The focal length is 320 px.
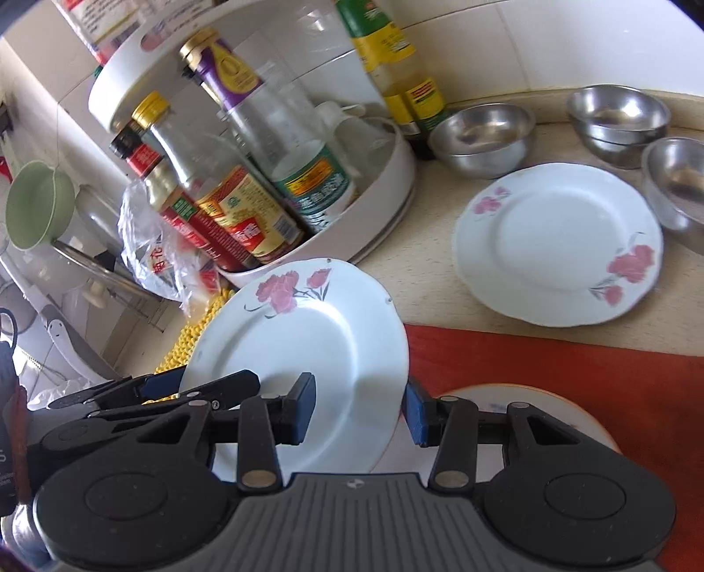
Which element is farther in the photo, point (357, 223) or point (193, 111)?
point (193, 111)

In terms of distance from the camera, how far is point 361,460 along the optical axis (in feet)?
0.399

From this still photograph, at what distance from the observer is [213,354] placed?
215 millimetres

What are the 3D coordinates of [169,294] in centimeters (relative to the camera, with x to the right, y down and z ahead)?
(-21.9, -1.3, 34.5)

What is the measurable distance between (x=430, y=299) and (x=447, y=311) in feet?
0.069

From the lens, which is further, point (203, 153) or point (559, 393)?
point (203, 153)

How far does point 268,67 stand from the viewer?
0.757 feet

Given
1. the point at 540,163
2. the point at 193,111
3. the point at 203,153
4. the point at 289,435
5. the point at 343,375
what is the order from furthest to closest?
the point at 193,111
the point at 540,163
the point at 203,153
the point at 343,375
the point at 289,435

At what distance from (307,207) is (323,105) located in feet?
0.883

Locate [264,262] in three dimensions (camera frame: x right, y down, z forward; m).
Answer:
(-0.094, -0.045, 0.334)

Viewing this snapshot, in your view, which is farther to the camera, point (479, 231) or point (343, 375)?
point (479, 231)

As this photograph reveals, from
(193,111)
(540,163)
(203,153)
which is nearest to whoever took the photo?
(203,153)

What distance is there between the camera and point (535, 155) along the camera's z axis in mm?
290

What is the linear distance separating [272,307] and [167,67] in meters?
0.250

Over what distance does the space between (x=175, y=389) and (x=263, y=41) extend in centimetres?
50.5

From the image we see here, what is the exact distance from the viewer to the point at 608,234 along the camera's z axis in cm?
19.3

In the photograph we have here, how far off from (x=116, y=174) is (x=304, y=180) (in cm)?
34.4

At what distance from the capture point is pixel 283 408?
10.1 cm

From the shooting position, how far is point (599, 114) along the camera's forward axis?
220 mm

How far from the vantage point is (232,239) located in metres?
0.331

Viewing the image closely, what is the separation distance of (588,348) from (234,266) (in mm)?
348

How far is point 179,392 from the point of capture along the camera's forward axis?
22.5 centimetres

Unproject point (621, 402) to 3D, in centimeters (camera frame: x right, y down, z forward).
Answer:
(15.3, 5.6, 13.6)
